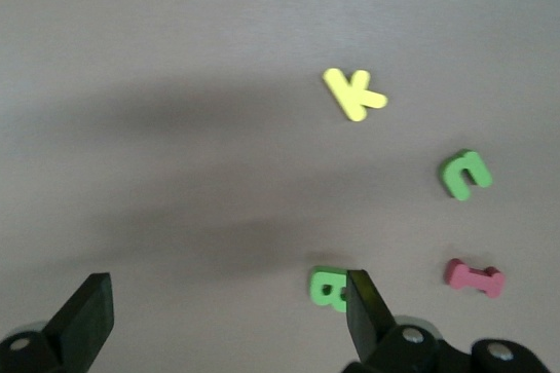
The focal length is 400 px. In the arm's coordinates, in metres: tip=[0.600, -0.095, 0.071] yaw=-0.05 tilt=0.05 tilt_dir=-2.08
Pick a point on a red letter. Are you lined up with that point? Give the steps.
Red letter: pixel (474, 278)
Where the gripper would land: (239, 212)
Error right in the picture ≈ 0.141 m
Error up in the picture ≈ -0.041 m
Picture right, in the arm's axes = (cos(yaw), sin(yaw)) = (cos(-0.05), sin(-0.05)) = (0.999, -0.050)
Picture up, in the arm's axes = (-sin(yaw), cos(yaw)) = (0.050, 0.999)
Move = error right × picture right + error up × picture up = 0.141 × (0.999, -0.050) + (-0.041) × (0.050, 0.999) = (0.139, -0.048) m
Target = tip + move = (0.600, -0.095) + (0.139, -0.048) = (0.739, -0.143) m
Length of the move = √(0.139² + (-0.048)²) = 0.147 m
Lined up (within 0.02 m)? 0.147 ≥ 0.02, so no
